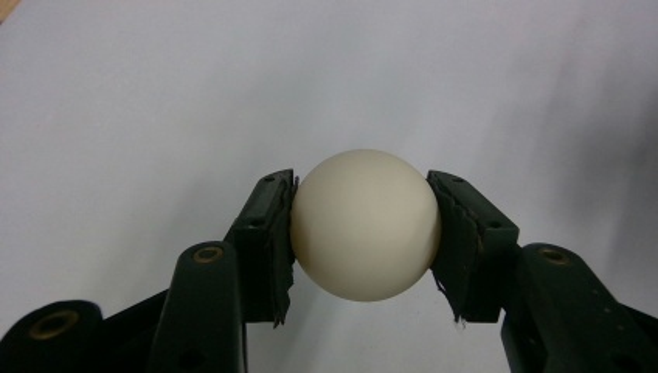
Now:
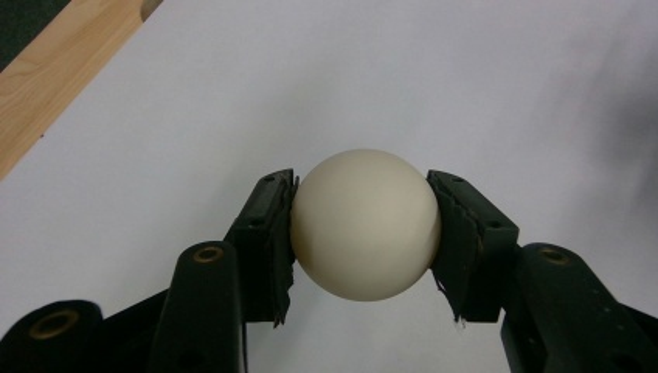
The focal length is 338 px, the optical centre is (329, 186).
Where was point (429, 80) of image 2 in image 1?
[341, 128]
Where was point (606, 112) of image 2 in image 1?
[560, 151]
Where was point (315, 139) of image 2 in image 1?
[196, 224]
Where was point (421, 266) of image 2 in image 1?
on the gripper
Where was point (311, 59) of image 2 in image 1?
[187, 113]
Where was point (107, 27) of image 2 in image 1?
out of view
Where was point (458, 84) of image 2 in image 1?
[379, 131]
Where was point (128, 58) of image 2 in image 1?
out of view
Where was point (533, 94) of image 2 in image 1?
[472, 135]
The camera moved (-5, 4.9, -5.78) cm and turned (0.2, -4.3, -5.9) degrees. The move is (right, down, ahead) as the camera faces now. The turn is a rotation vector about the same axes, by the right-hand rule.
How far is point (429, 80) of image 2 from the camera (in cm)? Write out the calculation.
In image 1: (341, 128)
Lens distortion: small
With the camera's turn undone = (341, 128) rotated by (-0.2, 4.3, 5.9) degrees = (372, 132)
Disparity in x = 372 - 429 = -57 px
Pixels from centre = 372 - 329 = 43 px
Depth = (focal length * move right - pixels from centre * move ahead) / disparity = (338 * (-5) - 43 * (-5.78)) / (-57) = (-1690 - (-248.54)) / (-57) = -1441.46 / (-57) = 25.3 cm
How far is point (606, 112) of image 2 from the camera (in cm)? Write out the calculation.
In image 1: (560, 151)
Lens distortion: small
With the camera's turn undone = (560, 151) rotated by (-0.2, 4.3, 5.9) degrees = (602, 177)
Disparity in y = 177 - 112 = 65 px
Pixels from centre = 177 - 186 = -9 px
Depth = (focal length * move down - pixels from centre * move ahead) / disparity = (338 * 4.9 - (-9) * (-5.78)) / 65 = (1656.2 - 52.02) / 65 = 1604.18 / 65 = 24.7 cm
